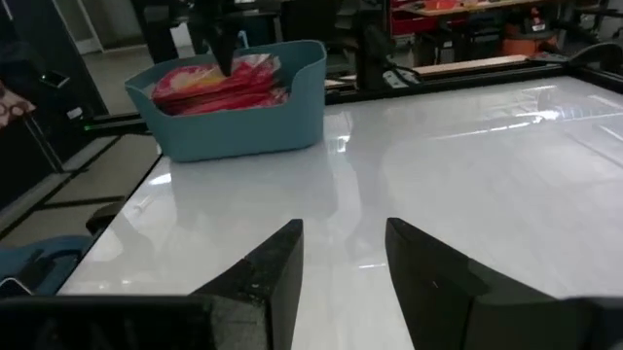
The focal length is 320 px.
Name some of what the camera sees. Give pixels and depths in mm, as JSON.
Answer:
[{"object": "basket", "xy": [243, 122], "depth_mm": 403}]

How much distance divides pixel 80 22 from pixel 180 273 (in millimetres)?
5174

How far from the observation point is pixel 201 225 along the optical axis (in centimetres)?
33.0

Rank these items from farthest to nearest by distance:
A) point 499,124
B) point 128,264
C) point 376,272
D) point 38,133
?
1. point 38,133
2. point 499,124
3. point 128,264
4. point 376,272

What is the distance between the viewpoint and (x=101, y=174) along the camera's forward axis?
2.25 meters

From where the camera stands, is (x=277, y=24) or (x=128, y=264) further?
(x=277, y=24)

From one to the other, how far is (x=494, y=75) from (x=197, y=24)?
49.7 cm

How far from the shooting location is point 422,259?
0.08m

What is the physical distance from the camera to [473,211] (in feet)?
0.97

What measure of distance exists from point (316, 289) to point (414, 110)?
36.3cm

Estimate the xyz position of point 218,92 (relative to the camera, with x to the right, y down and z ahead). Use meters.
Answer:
(-0.128, -0.113, 0.424)

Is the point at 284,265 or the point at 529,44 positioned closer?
the point at 284,265

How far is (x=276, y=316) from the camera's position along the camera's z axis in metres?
0.07

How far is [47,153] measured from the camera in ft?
7.35

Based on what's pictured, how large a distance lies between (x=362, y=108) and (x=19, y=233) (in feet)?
7.12

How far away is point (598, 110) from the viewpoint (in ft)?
1.41

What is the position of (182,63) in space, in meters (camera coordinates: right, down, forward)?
(-0.212, -0.184, 0.510)

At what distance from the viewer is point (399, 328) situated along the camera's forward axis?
211 mm
